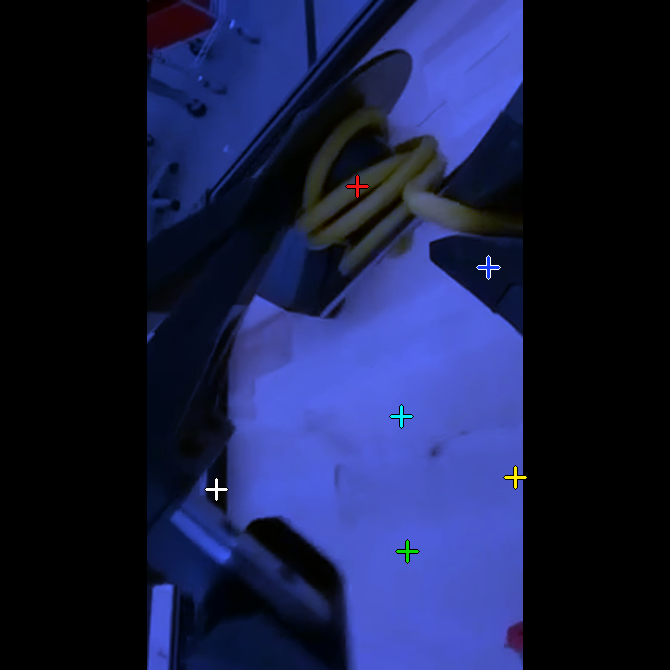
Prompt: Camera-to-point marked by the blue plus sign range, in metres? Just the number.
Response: 0.076

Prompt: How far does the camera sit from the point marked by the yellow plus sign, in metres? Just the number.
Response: 0.249

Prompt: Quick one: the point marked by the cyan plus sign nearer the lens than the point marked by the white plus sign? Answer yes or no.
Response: yes

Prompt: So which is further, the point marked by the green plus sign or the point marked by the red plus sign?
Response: point marked by the green plus sign

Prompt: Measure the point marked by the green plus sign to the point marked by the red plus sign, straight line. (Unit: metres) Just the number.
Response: 0.241

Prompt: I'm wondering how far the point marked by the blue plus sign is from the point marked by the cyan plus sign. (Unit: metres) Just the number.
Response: 0.250

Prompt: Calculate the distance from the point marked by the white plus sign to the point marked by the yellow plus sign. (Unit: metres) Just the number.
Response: 0.315

